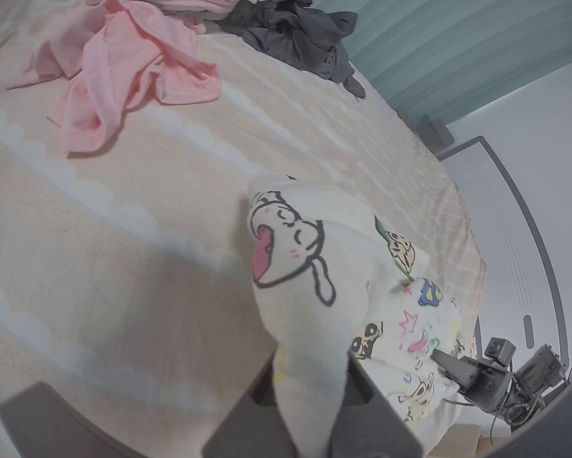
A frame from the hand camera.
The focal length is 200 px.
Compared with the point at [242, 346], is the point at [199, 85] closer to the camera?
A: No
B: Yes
A
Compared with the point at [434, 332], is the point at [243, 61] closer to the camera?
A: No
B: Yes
A
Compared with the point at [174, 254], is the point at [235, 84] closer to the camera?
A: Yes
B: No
B
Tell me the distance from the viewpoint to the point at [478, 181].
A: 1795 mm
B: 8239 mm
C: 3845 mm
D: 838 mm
D
